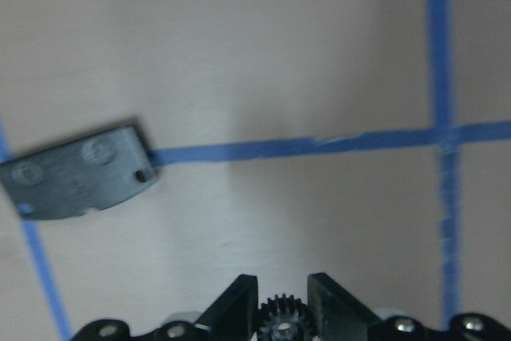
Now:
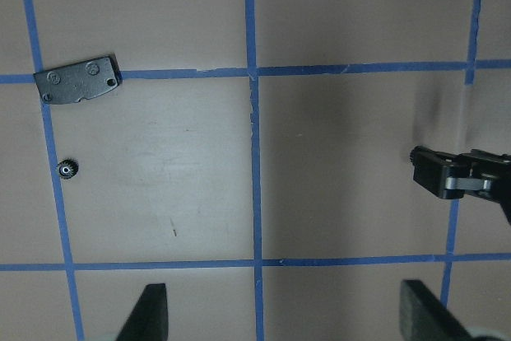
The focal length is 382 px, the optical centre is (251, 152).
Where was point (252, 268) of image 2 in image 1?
out of view
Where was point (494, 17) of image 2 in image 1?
out of view
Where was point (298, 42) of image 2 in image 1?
out of view
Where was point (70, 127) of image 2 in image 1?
[77, 256]
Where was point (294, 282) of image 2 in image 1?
out of view
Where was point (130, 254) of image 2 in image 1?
out of view
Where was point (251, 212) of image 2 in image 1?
out of view
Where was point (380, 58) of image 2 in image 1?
out of view
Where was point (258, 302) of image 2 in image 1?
out of view
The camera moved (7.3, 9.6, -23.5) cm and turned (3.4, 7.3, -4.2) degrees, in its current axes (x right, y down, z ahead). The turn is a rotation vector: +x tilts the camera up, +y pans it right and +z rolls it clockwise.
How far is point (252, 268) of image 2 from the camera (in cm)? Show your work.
In image 1: out of view, so can't triangulate
Depth by eye ≈ 48.9 cm
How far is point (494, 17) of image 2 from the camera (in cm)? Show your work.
In image 1: out of view, so can't triangulate
Depth by eye ≈ 41.1 cm
